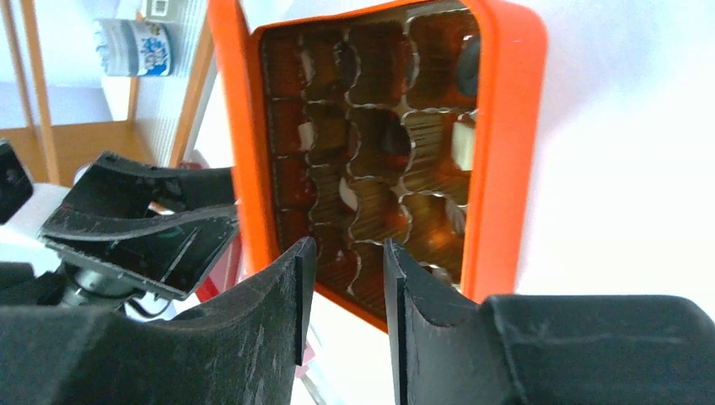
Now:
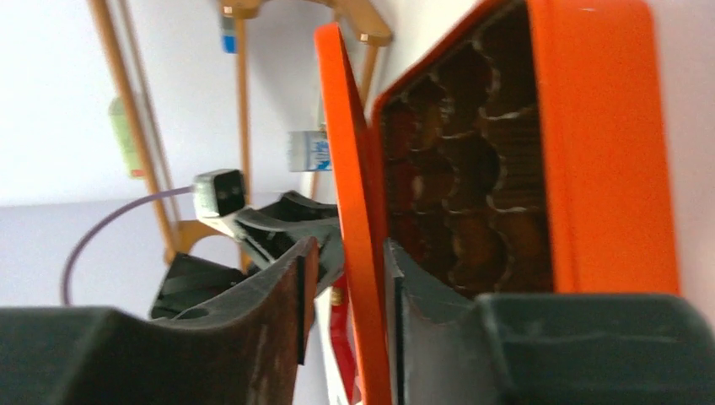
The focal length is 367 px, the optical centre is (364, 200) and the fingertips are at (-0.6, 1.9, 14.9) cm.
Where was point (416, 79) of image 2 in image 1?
[321, 27]
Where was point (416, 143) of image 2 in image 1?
[309, 91]
